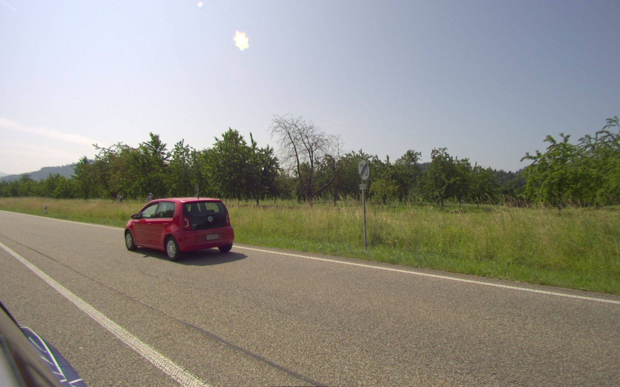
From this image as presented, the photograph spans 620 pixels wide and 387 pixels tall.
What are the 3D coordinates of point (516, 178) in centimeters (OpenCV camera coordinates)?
(1339, -86, 2044)

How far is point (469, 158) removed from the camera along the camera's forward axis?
4421 cm

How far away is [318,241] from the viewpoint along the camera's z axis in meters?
11.0

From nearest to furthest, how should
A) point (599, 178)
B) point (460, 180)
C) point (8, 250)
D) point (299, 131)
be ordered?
1. point (8, 250)
2. point (599, 178)
3. point (299, 131)
4. point (460, 180)

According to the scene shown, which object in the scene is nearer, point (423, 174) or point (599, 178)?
point (599, 178)

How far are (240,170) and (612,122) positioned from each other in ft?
109

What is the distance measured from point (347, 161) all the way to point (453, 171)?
13334 millimetres

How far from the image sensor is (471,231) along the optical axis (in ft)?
30.4

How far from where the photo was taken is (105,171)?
50945 millimetres

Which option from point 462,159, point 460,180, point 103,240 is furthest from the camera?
point 462,159

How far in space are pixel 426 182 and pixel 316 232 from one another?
105 ft

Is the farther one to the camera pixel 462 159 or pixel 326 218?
pixel 462 159

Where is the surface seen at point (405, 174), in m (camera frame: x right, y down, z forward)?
(15.06, -2.54, 48.40)

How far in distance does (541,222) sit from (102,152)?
5998 centimetres

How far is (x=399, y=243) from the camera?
9.36 meters

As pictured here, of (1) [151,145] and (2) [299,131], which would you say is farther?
(1) [151,145]

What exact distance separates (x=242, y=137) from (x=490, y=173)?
39.1 m

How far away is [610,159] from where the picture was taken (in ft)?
86.0

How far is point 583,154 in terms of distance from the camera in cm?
1747

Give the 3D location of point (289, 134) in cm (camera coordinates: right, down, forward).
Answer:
(-172, -616, 3503)

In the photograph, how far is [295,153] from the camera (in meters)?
35.3

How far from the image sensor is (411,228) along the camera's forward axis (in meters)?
9.89

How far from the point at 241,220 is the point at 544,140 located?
67.4 feet
